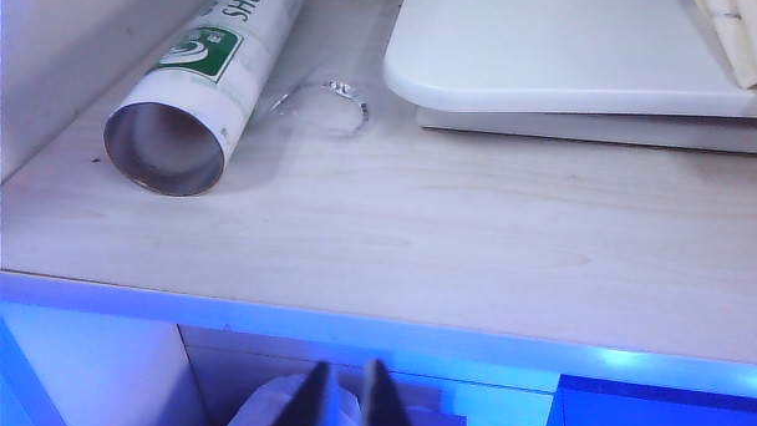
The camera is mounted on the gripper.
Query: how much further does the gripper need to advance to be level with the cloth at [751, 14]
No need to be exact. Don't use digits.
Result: three hundred three millimetres
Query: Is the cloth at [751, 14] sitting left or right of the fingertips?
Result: right
